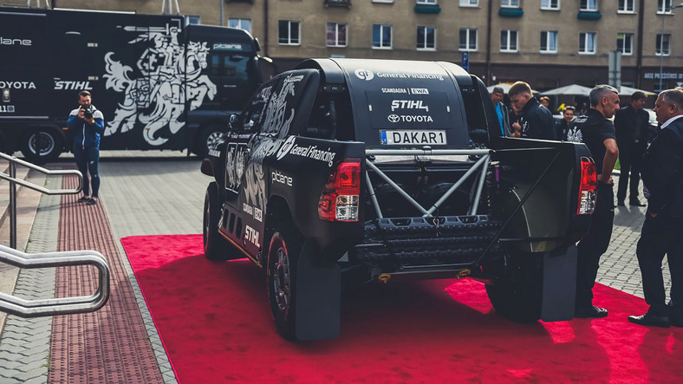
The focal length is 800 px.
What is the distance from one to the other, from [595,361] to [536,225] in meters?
1.07

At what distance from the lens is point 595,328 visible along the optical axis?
6.24m

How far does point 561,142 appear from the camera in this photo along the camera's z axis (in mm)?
5746

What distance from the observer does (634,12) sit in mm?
50875

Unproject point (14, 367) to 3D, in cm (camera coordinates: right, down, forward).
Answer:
(-207, 111, 509)

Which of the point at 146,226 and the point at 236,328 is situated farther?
the point at 146,226

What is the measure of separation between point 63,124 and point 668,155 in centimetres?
1766

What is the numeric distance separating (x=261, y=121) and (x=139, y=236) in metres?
3.97

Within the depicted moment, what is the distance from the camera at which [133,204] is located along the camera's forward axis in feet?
45.5

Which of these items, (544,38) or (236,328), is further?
(544,38)

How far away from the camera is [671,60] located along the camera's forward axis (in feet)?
168

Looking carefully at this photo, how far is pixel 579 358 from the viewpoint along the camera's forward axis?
545cm

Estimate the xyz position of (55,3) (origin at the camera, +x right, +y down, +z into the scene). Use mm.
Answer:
(-14544, -9550, 40781)

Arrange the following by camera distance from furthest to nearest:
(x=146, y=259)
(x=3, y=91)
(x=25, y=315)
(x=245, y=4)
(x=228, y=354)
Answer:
(x=245, y=4), (x=3, y=91), (x=146, y=259), (x=228, y=354), (x=25, y=315)

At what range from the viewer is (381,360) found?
5.36 m

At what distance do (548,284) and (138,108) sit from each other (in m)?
17.3

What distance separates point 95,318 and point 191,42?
1659 cm

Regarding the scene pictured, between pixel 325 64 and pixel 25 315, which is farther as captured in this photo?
pixel 325 64

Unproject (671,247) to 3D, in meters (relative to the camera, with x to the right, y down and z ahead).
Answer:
(2.62, 0.44, 6.39)

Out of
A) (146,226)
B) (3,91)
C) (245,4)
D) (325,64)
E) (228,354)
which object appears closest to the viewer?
(228,354)

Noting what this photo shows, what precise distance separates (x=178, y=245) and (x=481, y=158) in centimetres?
490

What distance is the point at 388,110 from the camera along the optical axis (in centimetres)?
630

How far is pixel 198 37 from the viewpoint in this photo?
2203 centimetres
